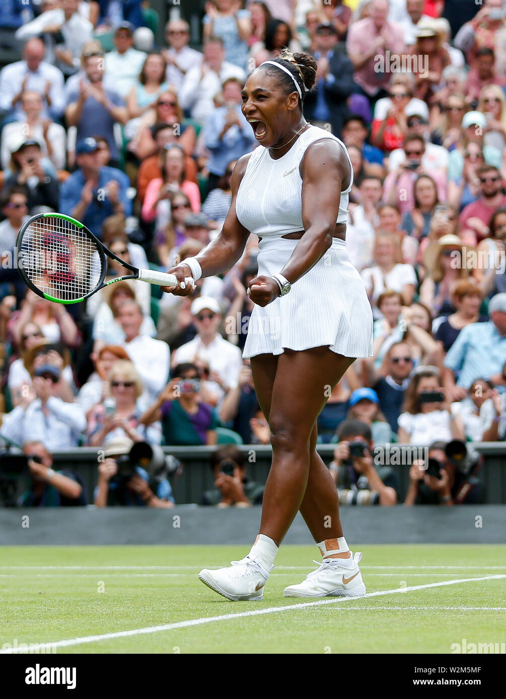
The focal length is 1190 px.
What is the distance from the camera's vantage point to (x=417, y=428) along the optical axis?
9688 millimetres

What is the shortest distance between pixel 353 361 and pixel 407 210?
7.15 meters

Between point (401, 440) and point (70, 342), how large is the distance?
11.0 feet

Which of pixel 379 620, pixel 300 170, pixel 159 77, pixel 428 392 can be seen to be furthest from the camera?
pixel 159 77

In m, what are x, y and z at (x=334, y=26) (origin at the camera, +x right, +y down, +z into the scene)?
(0.96, -3.79, 13.98)

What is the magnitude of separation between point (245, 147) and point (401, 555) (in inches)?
248

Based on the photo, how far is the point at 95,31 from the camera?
15.0m

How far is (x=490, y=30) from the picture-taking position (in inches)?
539

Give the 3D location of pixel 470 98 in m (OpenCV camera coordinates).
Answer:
(2.43, -2.81, 13.34)

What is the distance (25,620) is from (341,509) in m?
5.33

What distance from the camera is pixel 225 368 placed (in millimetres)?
10516

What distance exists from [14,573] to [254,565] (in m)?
2.56

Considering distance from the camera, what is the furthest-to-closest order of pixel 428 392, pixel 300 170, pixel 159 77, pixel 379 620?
1. pixel 159 77
2. pixel 428 392
3. pixel 300 170
4. pixel 379 620

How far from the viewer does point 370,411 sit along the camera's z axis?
968 centimetres

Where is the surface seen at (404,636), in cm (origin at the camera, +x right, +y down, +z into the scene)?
(44, 85, 351)

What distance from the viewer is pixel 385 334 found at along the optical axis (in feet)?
34.6

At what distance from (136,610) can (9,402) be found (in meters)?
6.87

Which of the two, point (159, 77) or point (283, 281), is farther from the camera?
point (159, 77)

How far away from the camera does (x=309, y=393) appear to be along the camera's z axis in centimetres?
467

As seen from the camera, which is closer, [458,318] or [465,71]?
[458,318]

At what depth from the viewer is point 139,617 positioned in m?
4.08

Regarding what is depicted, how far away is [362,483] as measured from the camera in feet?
30.5

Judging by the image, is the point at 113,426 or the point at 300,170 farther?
the point at 113,426
